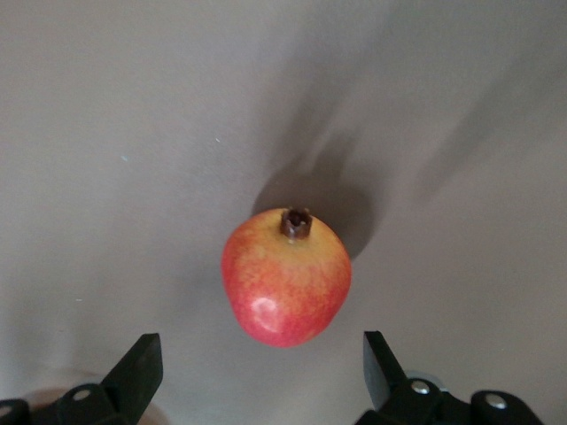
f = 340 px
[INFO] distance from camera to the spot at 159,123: 0.204 meters
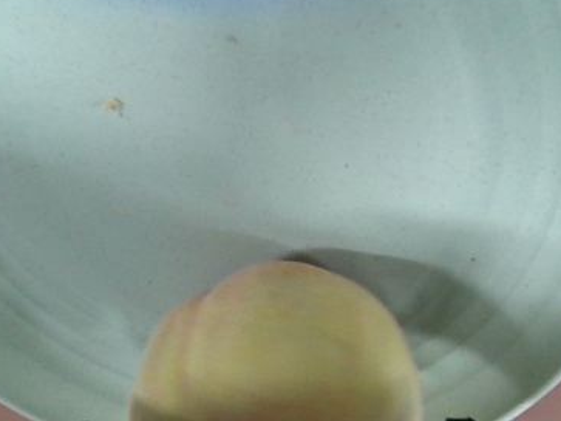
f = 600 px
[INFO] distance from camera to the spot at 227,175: 0.168 meters
